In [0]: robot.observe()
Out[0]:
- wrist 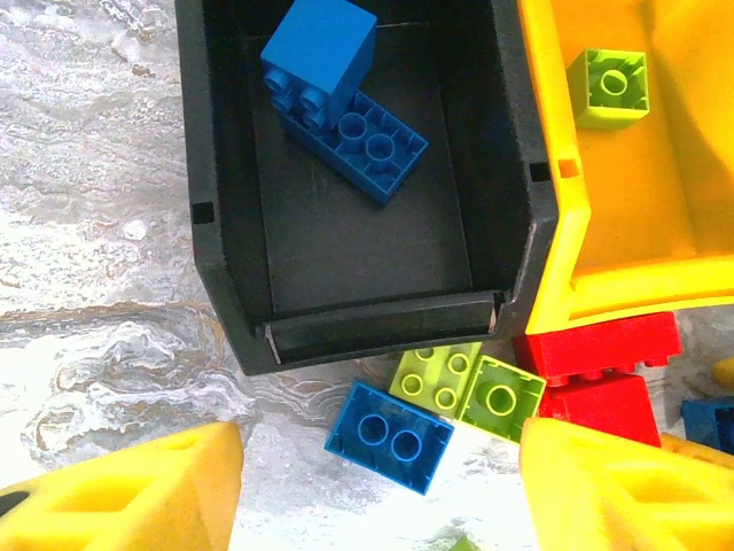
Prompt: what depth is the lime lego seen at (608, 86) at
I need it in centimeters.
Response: 22.4 cm

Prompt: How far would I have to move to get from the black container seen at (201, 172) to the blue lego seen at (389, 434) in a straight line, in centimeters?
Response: 13.3 cm

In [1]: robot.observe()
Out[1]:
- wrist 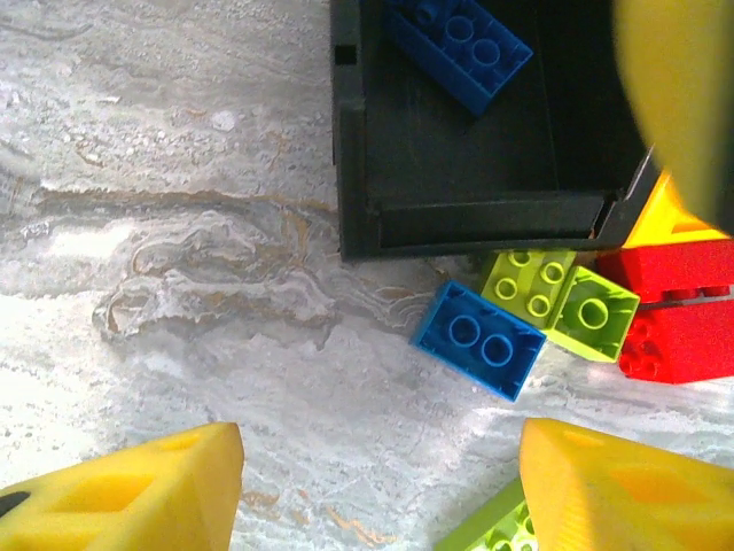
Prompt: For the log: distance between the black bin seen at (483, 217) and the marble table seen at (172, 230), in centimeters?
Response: 13.7 cm

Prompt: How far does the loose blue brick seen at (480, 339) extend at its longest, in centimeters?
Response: 5.0 cm

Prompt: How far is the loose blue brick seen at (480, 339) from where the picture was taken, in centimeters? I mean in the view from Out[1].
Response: 19.4 cm

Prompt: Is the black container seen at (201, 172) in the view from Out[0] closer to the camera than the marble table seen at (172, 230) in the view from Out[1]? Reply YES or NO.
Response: YES

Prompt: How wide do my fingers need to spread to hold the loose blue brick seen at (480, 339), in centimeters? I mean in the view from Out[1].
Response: 3.1 cm

